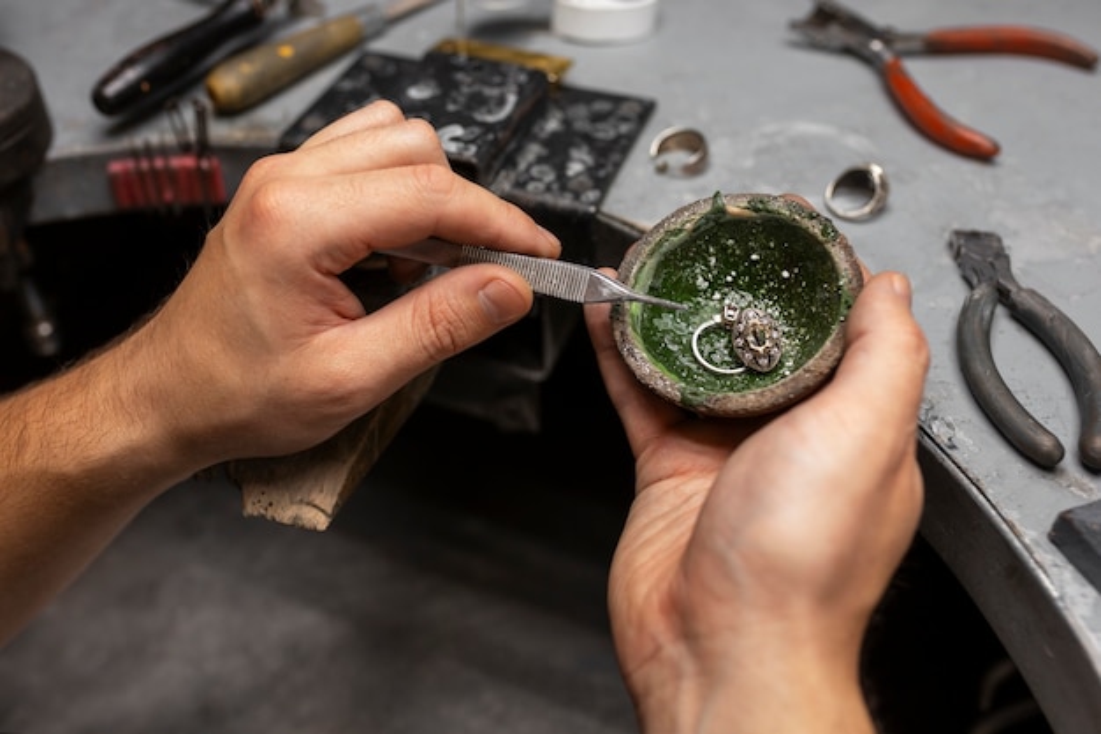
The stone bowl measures 78mm across.
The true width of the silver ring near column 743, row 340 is 20mm.
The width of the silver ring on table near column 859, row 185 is 23mm.
